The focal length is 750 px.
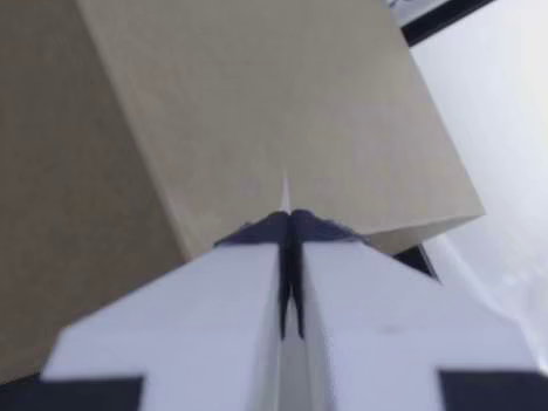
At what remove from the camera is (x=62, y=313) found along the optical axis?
195 mm

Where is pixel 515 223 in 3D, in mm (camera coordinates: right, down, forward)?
(265, 19, 811)

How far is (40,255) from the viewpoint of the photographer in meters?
0.195

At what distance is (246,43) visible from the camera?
0.273m

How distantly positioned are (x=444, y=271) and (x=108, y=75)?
0.679m

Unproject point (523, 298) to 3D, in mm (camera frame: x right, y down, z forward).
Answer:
(287, 107, 851)

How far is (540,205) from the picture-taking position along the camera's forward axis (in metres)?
0.793

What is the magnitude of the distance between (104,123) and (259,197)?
58 mm

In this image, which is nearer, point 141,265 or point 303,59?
point 141,265

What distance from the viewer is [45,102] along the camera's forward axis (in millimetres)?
191

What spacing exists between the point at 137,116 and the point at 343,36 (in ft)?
0.790

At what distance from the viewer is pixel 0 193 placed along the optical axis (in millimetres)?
199

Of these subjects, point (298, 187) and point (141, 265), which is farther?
point (298, 187)

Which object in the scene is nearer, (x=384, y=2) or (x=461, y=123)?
(x=384, y=2)

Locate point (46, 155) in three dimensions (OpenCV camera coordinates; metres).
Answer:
(-0.058, -0.013, 0.192)

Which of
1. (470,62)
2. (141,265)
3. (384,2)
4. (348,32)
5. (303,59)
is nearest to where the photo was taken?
(141,265)

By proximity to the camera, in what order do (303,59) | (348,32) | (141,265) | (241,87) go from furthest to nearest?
(348,32)
(303,59)
(241,87)
(141,265)

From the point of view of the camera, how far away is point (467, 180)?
1.715 feet

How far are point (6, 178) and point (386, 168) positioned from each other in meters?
0.206

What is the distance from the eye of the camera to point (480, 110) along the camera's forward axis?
758 mm

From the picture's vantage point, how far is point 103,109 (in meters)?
0.184
